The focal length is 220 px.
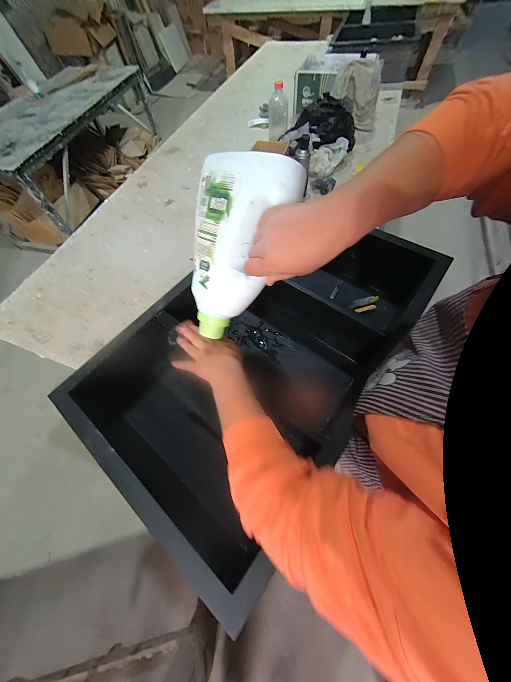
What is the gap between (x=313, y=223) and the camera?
242 mm

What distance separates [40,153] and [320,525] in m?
2.225

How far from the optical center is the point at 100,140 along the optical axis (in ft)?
6.490

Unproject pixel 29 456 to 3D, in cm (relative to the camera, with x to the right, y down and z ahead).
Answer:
(-122.4, 62.2, 121.5)

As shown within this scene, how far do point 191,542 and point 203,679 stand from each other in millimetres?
988

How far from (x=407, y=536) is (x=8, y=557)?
5.588 ft

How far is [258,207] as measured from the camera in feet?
0.956

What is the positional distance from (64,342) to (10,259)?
1.873m

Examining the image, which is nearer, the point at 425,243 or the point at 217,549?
the point at 217,549

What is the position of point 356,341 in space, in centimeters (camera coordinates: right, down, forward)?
(24.3, 0.1, 54.0)

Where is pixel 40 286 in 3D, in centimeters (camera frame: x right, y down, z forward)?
(-78.1, -20.0, 81.7)

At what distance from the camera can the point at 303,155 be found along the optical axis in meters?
0.827

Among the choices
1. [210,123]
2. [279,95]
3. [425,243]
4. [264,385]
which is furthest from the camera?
[210,123]

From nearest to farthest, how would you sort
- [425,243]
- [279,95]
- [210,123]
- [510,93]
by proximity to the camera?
[510,93] → [425,243] → [279,95] → [210,123]

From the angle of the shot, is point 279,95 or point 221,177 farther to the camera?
point 279,95

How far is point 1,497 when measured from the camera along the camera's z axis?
1143mm

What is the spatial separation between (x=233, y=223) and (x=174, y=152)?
1311 mm

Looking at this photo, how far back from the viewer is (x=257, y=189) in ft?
0.934

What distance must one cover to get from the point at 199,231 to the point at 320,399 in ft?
1.534

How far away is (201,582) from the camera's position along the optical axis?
1.034 feet

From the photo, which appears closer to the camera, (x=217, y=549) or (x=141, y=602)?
(x=217, y=549)

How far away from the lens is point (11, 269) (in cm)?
176.5

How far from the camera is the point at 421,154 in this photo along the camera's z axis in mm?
228
